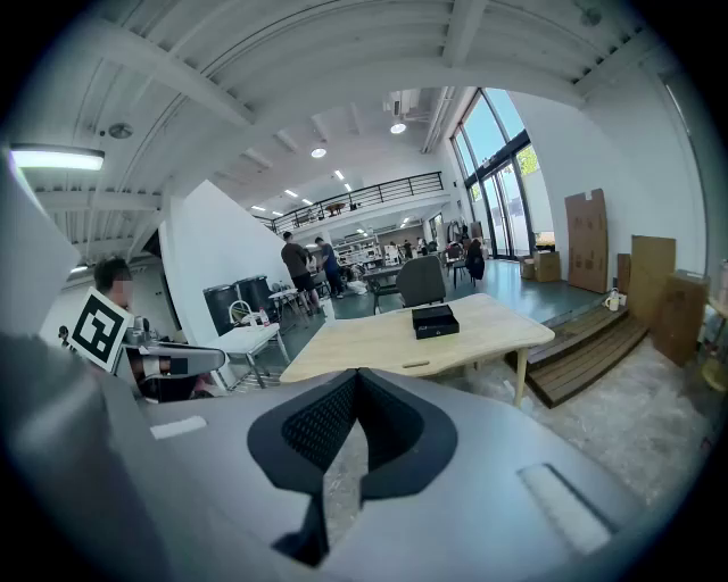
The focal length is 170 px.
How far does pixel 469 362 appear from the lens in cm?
63.2

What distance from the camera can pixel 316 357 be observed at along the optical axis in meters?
0.92

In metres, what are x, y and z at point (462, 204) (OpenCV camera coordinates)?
(3.236, -2.686, 4.854)

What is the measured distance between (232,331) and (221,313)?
0.87 meters

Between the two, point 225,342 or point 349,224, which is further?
point 349,224

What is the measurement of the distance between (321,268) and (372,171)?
469.3cm

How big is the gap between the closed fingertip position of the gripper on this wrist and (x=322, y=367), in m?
0.81

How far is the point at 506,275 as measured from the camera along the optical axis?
9.107 feet

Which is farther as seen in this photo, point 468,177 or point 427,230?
point 427,230

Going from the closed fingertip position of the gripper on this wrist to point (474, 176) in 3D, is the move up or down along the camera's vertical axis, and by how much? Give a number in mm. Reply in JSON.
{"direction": "up", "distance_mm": 3231}

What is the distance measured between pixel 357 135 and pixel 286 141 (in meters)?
2.69

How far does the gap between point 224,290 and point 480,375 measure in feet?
11.23

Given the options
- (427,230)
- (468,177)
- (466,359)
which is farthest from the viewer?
(427,230)

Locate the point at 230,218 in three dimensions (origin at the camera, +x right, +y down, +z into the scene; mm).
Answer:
(-2962, -1512, 3151)

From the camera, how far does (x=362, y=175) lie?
620.7 centimetres

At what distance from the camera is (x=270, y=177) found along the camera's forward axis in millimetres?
5900

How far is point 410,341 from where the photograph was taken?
872 millimetres

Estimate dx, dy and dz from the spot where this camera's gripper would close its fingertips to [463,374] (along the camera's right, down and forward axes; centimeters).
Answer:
(91.2, 74.3, 122.0)

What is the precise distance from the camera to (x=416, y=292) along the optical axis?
4.577ft

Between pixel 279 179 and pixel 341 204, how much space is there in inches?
111.40

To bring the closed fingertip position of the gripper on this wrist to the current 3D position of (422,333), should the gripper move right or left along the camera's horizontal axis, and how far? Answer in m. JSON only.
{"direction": "right", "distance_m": 0.320}

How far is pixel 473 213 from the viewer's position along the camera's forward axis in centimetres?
476.7

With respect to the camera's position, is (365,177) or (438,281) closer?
(438,281)

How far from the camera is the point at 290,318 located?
3449mm

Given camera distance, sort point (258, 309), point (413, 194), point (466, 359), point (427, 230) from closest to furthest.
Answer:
point (466, 359), point (258, 309), point (413, 194), point (427, 230)

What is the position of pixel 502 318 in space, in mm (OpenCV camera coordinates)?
(771, 180, 796)

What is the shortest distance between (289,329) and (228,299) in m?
1.14
